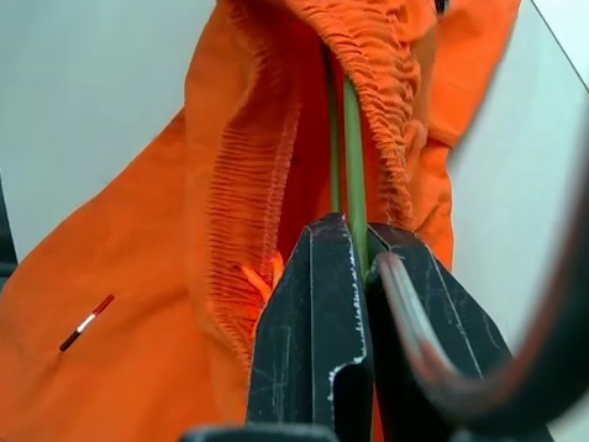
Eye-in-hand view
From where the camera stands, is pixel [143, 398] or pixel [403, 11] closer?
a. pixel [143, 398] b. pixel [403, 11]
b
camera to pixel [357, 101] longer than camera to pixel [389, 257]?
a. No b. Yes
b
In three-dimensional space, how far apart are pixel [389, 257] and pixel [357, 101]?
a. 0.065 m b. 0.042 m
b
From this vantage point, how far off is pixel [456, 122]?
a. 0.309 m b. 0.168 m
a
